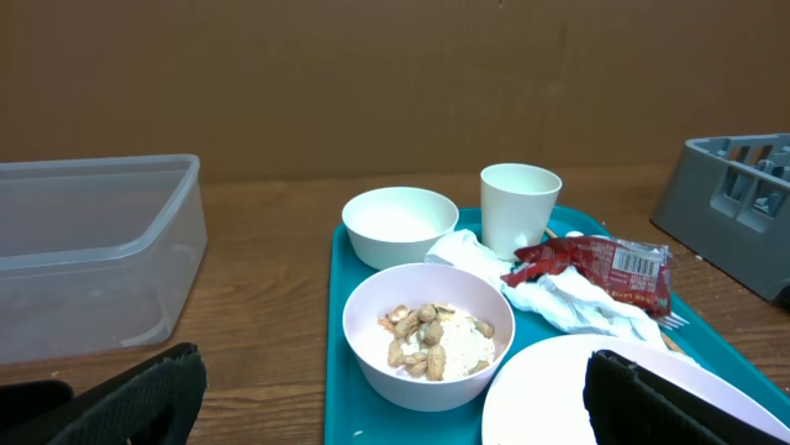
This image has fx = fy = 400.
If this image were projected onto a see-through screen, is the napkin seen at column 574, row 304 on the right or left for viewers on the projector's side?
=> right
If horizontal pixel positions are counted from the image's left edge, is the cup seen at column 525, row 215's value larger or smaller than the gripper's?
=> larger
